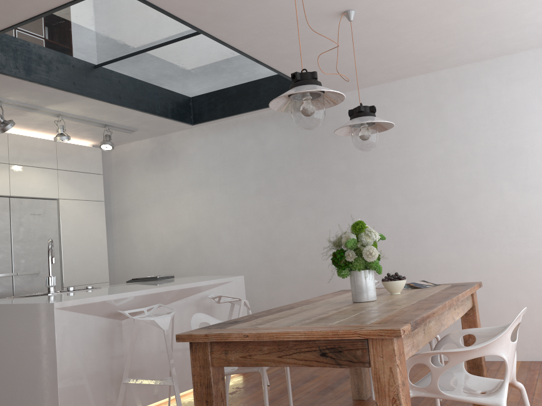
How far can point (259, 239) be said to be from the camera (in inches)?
223

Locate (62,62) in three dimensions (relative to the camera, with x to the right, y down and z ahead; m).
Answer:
(-1.68, -1.14, 4.48)

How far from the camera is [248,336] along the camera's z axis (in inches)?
85.7

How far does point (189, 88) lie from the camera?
18.7 feet

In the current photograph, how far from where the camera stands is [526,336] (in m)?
4.44

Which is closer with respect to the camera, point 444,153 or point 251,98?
point 444,153

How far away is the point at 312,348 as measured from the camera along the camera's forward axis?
6.88 ft

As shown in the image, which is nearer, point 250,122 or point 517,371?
point 517,371

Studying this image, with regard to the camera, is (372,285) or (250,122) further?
(250,122)

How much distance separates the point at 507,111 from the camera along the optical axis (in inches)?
180

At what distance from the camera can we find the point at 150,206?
636 cm

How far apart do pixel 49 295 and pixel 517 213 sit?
3629 millimetres

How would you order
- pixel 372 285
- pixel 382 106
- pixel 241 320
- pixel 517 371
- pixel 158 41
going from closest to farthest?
pixel 241 320, pixel 372 285, pixel 517 371, pixel 158 41, pixel 382 106

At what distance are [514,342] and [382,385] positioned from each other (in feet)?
2.25

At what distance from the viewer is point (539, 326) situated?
4395 mm

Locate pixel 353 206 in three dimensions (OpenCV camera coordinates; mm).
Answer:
(776, 29, 5184)

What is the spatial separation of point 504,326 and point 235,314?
9.31 ft

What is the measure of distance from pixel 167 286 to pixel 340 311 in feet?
6.51

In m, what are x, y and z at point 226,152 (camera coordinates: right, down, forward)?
(-0.47, -0.53, 5.90)

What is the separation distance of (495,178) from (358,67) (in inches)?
58.1

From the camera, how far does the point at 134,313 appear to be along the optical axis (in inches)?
157

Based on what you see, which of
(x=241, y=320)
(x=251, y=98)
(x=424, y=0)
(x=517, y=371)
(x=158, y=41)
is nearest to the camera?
(x=241, y=320)

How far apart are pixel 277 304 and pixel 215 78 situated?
2315 mm
